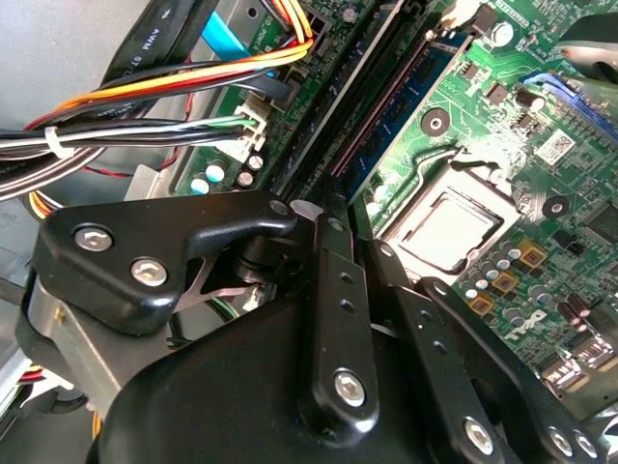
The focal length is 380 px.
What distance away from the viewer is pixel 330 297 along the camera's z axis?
0.290 feet

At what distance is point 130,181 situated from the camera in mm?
187

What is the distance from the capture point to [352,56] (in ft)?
0.43

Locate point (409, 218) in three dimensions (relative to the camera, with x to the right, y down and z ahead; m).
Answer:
(0.047, -0.005, 0.177)

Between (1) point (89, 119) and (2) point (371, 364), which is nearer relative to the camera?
(2) point (371, 364)

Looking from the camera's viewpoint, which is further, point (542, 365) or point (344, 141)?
point (542, 365)

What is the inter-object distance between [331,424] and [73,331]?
0.05 meters

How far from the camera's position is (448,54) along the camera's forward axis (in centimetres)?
12.6

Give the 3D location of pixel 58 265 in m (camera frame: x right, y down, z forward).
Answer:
(-0.045, 0.007, 0.068)

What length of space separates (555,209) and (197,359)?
0.18 metres

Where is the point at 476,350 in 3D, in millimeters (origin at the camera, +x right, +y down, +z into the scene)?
(46, 33, 103)

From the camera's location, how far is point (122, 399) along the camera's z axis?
0.190 feet

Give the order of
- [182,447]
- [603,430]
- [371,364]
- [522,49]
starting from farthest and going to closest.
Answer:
[603,430] > [522,49] > [371,364] > [182,447]

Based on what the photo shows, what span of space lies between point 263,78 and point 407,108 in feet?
0.18

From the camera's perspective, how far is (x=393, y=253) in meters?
0.13

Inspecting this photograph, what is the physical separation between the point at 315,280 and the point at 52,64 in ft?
0.51

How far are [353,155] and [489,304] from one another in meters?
0.11

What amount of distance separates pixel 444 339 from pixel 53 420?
21.9cm

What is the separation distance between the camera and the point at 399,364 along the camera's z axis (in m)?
0.09

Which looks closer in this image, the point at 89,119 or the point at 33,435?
the point at 89,119

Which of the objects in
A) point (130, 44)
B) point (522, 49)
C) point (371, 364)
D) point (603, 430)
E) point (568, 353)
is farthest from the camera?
point (568, 353)

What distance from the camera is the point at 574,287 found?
20.2cm

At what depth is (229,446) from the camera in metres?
0.06
